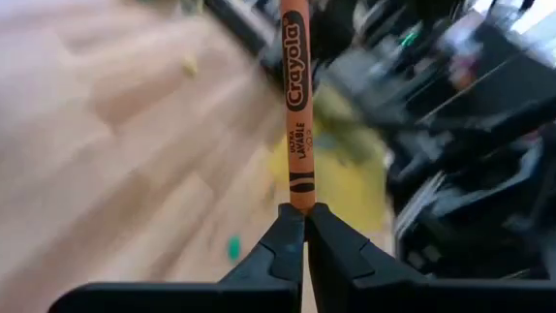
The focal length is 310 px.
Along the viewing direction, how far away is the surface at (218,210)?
Maybe 34.9 cm.
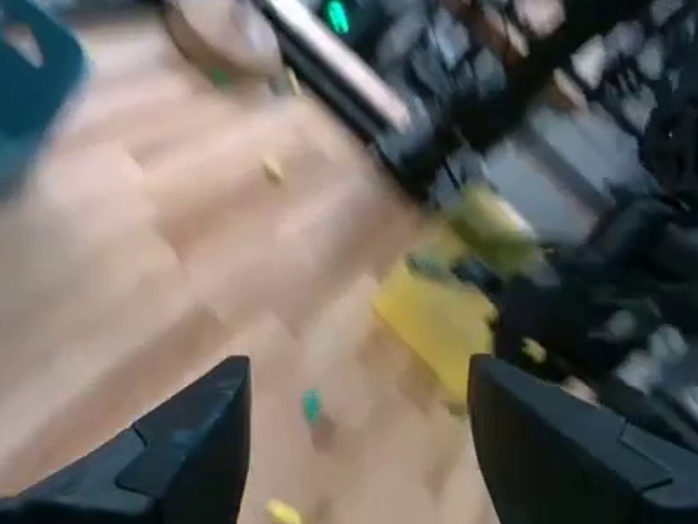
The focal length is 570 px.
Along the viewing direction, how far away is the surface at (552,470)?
Maybe 7.7 cm.
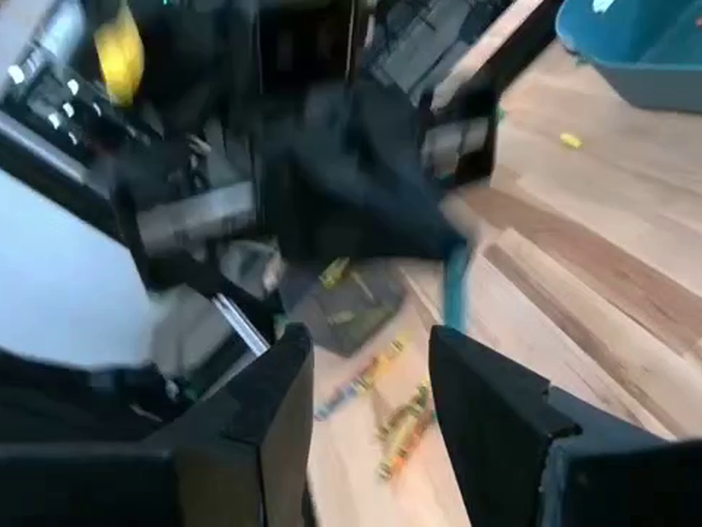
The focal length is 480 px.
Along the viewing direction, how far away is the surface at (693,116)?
Maybe 45.3 cm.
